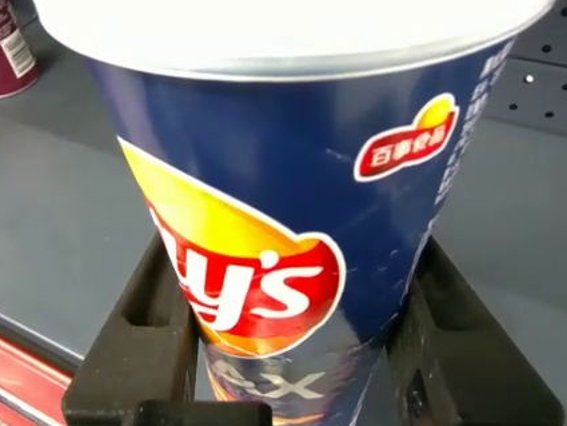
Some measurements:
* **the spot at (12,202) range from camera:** 29.3 cm
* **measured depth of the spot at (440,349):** 8.0 cm
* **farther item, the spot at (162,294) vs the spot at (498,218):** the spot at (498,218)
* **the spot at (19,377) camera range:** 22.7 cm
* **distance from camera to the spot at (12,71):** 36.0 cm
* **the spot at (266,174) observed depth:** 5.1 cm
